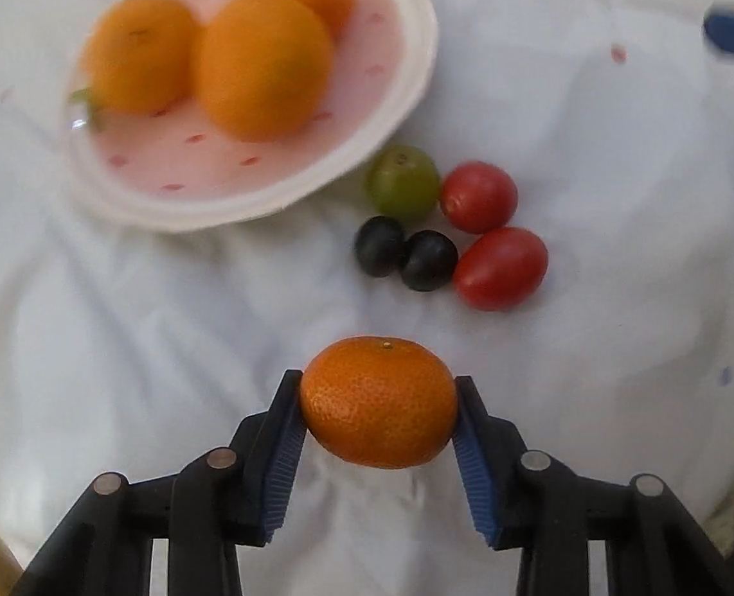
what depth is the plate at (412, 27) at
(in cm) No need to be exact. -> 16 cm from the camera.
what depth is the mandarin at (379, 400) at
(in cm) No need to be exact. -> 10 cm from the camera.
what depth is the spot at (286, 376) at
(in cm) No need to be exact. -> 11 cm from the camera.
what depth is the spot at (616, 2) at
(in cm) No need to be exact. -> 17 cm from the camera.
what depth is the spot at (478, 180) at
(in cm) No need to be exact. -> 15 cm from the camera.
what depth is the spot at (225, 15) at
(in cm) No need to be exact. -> 12 cm from the camera.
